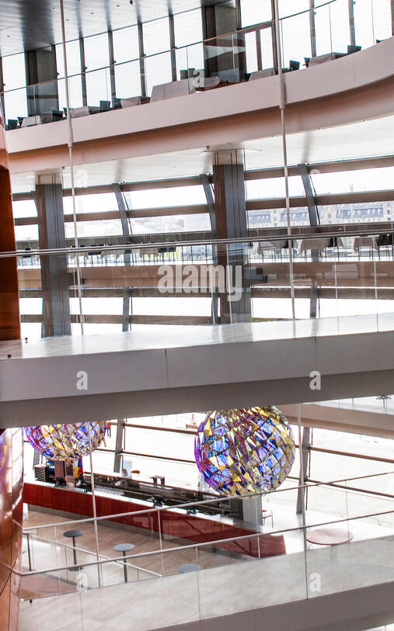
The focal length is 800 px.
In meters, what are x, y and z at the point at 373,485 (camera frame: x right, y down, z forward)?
(3.43, 3.31, 15.44)

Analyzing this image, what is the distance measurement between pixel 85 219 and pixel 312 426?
10.4 meters

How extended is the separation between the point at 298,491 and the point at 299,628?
447 centimetres

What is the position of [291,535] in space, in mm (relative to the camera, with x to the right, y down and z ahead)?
(1092, 2562, 9227)

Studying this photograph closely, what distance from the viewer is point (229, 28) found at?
1633 cm

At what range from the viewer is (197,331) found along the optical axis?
822 cm

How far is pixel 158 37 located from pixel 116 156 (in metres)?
5.75

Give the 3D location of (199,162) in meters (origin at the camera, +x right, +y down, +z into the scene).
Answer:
(0.05, -3.07, 15.96)

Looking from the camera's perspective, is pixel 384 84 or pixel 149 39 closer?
pixel 384 84

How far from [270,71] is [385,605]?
8.52m

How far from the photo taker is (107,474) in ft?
64.2

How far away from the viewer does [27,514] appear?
62.3ft

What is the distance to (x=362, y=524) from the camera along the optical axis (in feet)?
30.0

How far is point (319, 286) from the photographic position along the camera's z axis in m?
8.74

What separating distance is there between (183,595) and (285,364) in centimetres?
271

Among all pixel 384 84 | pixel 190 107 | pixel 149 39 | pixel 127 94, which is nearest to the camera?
pixel 384 84

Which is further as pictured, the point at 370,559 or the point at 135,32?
the point at 135,32

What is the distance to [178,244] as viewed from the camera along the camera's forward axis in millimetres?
7912

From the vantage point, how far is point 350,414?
1553 centimetres

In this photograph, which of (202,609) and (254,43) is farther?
(254,43)

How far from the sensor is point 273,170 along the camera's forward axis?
19.9 meters

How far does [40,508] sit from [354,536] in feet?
38.5

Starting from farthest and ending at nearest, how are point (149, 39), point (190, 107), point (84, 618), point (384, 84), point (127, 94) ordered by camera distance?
point (149, 39)
point (127, 94)
point (190, 107)
point (384, 84)
point (84, 618)
